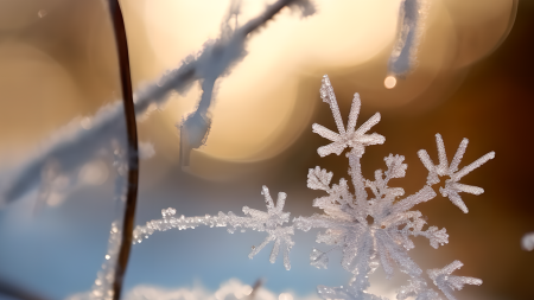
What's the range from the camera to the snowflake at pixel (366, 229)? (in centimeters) 3.0cm
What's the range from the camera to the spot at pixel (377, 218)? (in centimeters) 3.0cm
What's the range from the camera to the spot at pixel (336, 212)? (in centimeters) 3.1cm
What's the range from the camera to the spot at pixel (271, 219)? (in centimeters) 3.2cm
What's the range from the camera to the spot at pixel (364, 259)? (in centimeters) 3.0cm
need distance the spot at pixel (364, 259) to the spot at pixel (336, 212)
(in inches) 0.1in
